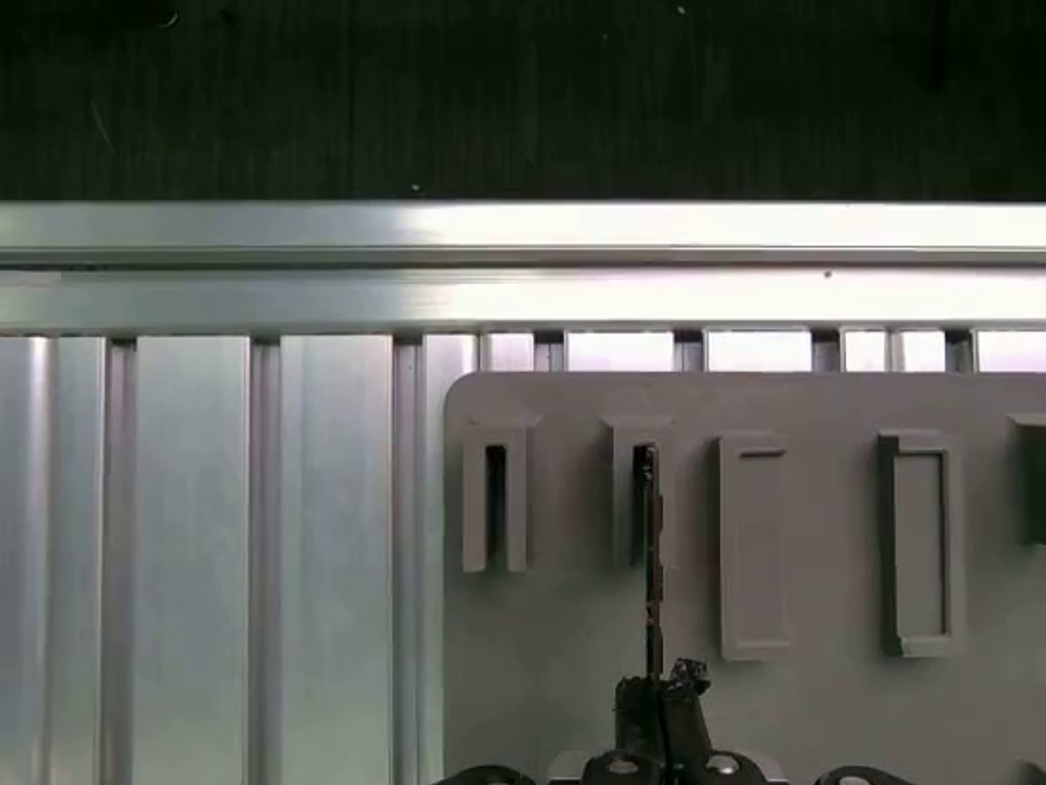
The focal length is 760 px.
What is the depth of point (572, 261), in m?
0.22
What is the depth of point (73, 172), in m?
1.02
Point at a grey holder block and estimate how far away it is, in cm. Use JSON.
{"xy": [921, 463], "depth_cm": 20.1}
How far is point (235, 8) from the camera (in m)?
1.04
